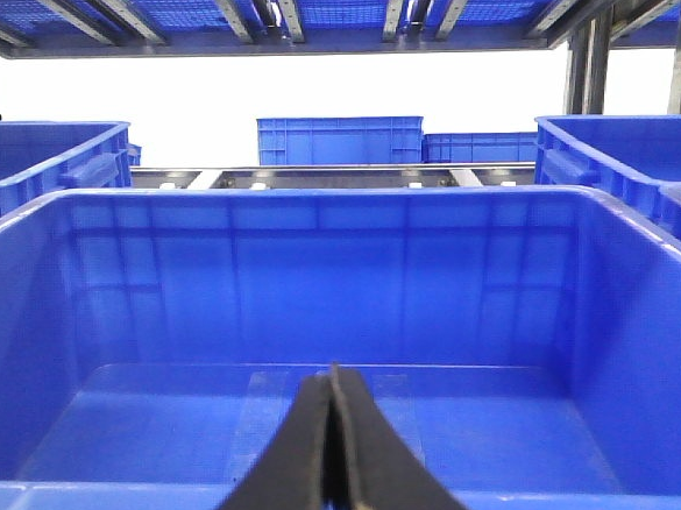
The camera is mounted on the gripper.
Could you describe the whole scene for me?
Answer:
A large, empty blue bin fills the foreground, with a dark pointed gripper reaching in from the bottom edge. More blue bins sit behind it and to both sides, against a bright white background. Metal framing and rollers run across the top of the view.
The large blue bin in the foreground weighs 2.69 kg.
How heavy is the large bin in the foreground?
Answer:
2.69 kg
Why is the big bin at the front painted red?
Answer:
It isn't red; the big bin at the front is blue.
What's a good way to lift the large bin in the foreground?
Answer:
Grip it firmly by the rim.
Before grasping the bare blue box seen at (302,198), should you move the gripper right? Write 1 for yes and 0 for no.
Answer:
0
